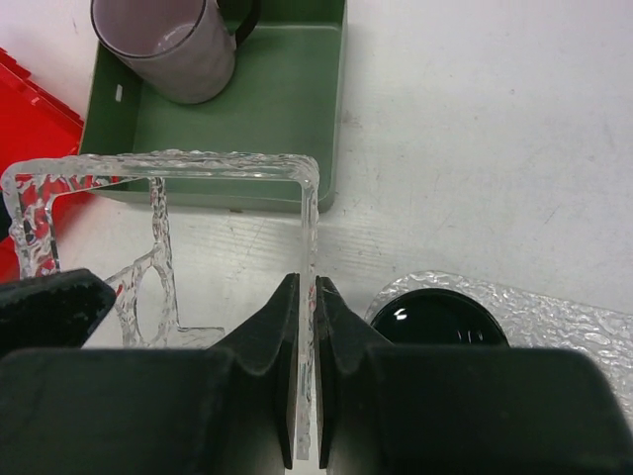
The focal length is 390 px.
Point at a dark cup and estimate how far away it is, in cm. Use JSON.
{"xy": [453, 327], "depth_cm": 26.5}
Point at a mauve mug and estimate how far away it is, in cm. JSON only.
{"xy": [174, 30], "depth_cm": 36.0}
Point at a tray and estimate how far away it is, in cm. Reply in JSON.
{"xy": [278, 106], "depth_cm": 35.1}
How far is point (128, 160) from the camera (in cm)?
10.7
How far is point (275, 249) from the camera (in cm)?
33.8
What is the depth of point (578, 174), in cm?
32.0
